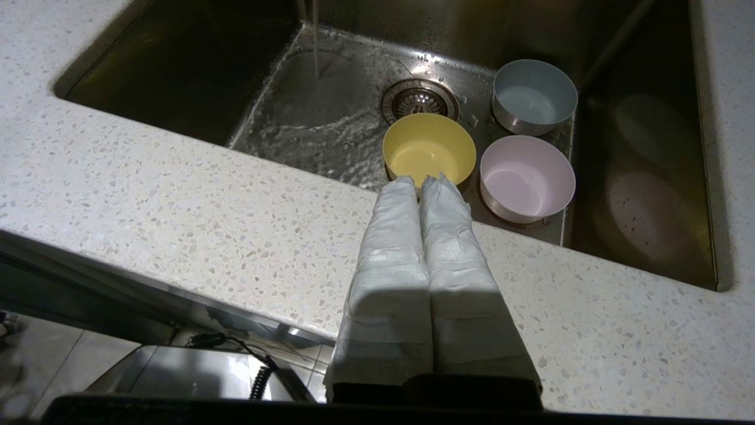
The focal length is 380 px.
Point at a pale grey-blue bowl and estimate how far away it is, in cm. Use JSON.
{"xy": [534, 95], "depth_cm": 56.2}
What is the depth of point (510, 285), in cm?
23.0
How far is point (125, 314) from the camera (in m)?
0.765
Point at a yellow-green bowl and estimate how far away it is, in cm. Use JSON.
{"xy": [428, 148], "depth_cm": 51.9}
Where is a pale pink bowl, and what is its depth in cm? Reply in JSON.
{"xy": [527, 178], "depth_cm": 50.7}
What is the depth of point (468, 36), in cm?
56.1
